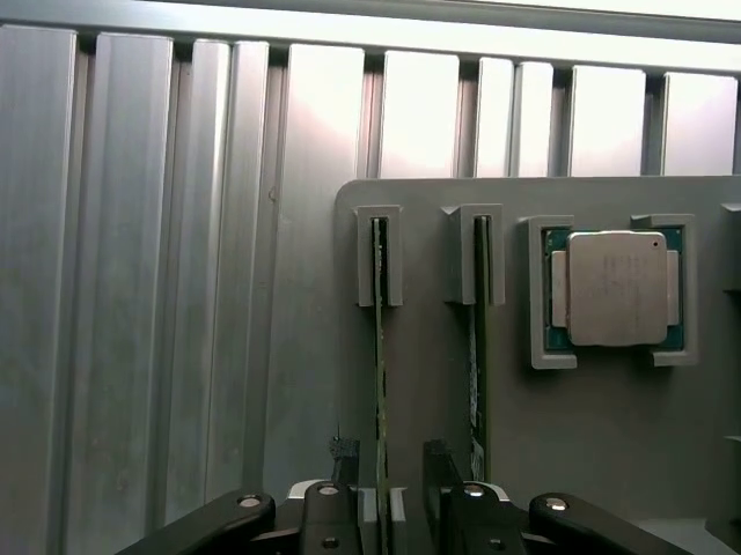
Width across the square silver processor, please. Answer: 3.8 centimeters
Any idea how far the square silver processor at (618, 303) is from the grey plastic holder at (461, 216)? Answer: 6.8 centimeters
